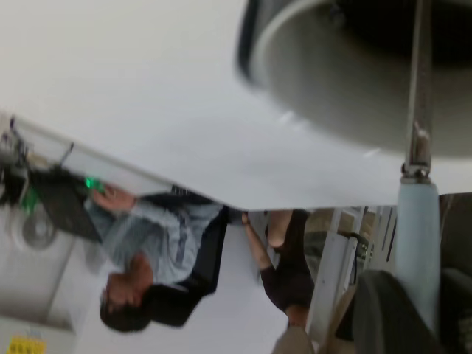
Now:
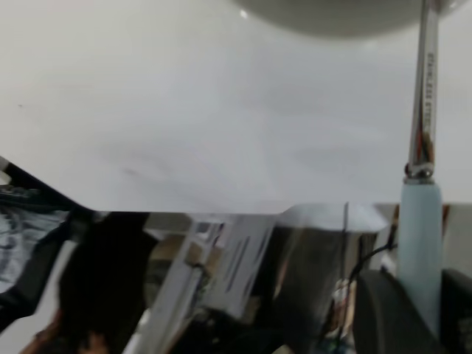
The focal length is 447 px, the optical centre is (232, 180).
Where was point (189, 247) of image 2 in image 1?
[340, 218]
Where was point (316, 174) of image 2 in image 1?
[449, 169]
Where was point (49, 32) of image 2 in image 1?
[180, 101]
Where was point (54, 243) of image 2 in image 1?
[218, 228]
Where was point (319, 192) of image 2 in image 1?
[457, 183]
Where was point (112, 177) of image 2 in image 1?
[254, 187]
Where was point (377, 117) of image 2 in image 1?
out of view
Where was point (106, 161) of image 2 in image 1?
[246, 177]
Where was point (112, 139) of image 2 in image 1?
[247, 162]
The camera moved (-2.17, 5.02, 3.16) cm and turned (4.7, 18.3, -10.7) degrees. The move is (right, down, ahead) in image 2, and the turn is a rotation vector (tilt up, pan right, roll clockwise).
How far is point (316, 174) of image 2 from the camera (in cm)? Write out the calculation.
Same point in image 1: (449, 169)
Lens distortion: small
Corrected for the turn = (449, 169) rotated by (-4.7, -18.3, 10.7) degrees = (288, 229)
Disparity in y = 229 - 174 = 55 px
Pixels from centre = 229 - 180 = 49 px
Depth = (focal length * move down - pixels from centre * move ahead) / disparity = (447 * 5.02 - 49 * 3.16) / 55 = (2243.94 - 154.84) / 55 = 2089.1 / 55 = 38.0 cm
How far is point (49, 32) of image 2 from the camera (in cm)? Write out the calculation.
Same point in image 1: (180, 101)
Lens distortion: small
Corrected for the turn = (180, 101) rotated by (-4.7, -18.3, 10.7) degrees = (41, 110)
Disparity in y = 110 - 32 = 78 px
Pixels from centre = 110 - 180 = -70 px
Depth = (focal length * move down - pixels from centre * move ahead) / disparity = (447 * 5.02 - (-70) * 3.16) / 78 = (2243.94 - (-221.2)) / 78 = 2465.14 / 78 = 31.6 cm
